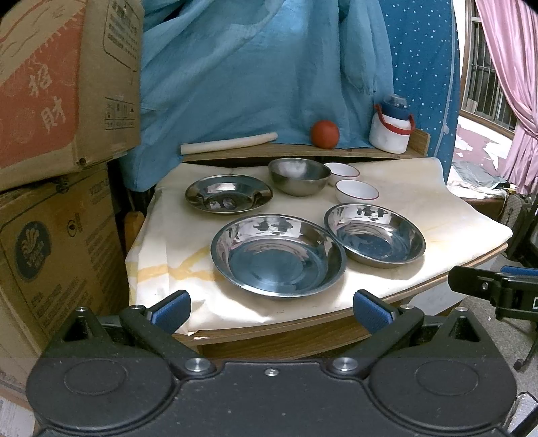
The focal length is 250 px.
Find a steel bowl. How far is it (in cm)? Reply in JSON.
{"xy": [269, 255], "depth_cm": 31.0}
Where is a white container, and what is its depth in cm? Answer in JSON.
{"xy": [389, 132], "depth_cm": 58.6}
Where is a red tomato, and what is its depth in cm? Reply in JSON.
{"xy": [323, 132], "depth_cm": 55.7}
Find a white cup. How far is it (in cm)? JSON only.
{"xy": [344, 196], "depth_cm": 45.3}
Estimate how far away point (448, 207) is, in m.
0.50
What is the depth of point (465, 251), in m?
0.34
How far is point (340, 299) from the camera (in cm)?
24.9
